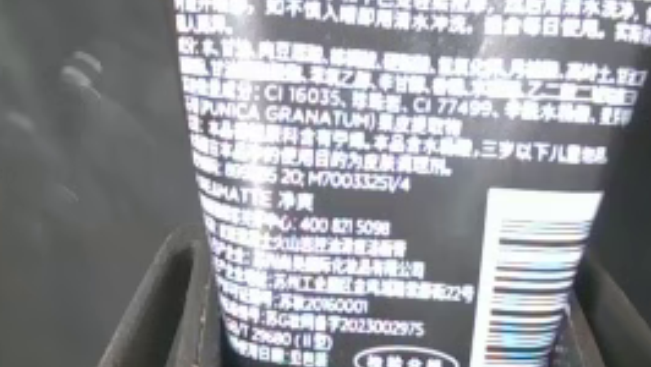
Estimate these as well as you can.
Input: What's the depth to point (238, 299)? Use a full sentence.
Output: Judging by eye, point (238, 299) is 9.5 centimeters from the camera.
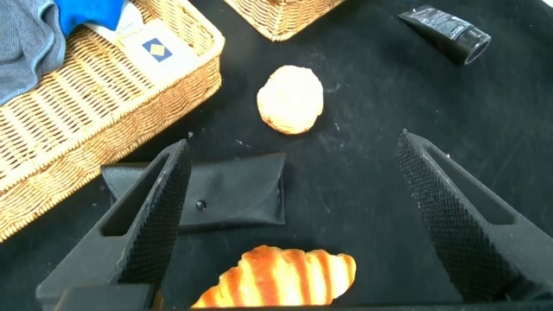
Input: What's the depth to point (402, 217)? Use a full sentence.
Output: Judging by eye, point (402, 217) is 31.4 centimeters from the camera.
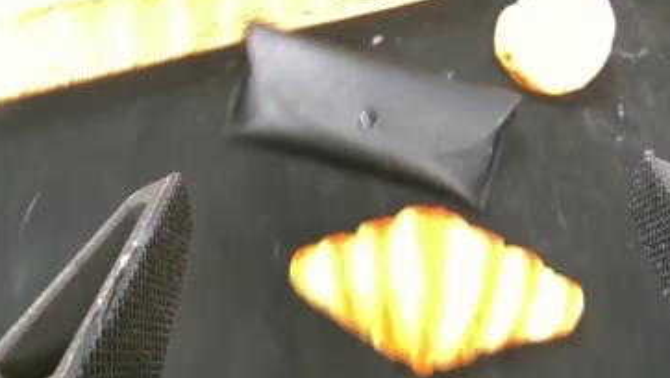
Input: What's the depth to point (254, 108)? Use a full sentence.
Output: Judging by eye, point (254, 108) is 35.5 centimeters from the camera.
